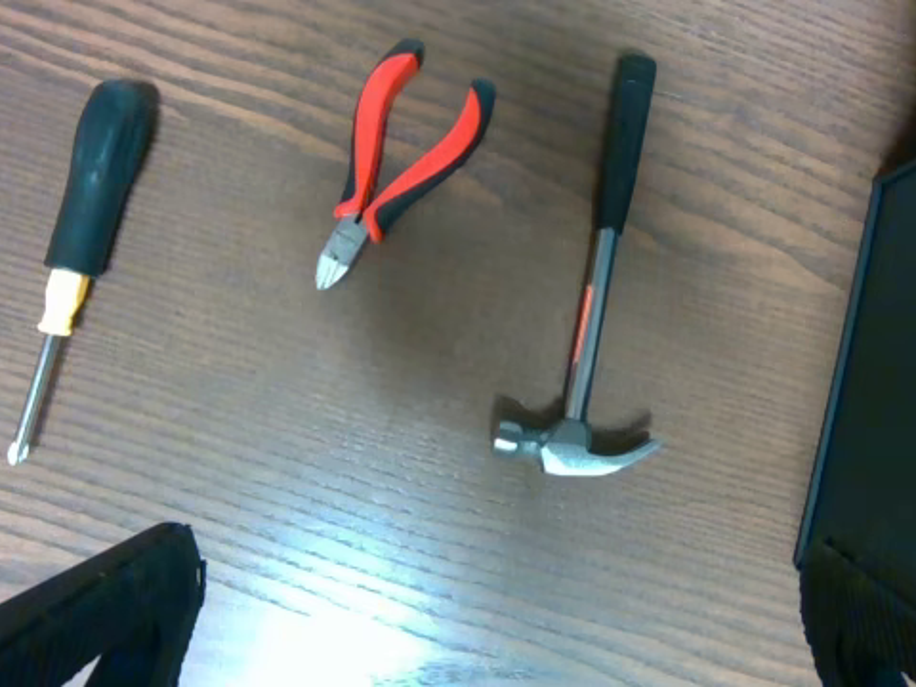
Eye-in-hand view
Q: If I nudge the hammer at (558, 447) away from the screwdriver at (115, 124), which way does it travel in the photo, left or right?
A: right
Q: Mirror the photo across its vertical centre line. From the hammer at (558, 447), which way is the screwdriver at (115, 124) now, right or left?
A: right
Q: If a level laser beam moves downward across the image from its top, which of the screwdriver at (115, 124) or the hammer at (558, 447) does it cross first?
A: the screwdriver
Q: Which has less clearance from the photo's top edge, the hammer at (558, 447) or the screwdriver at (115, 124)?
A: the screwdriver
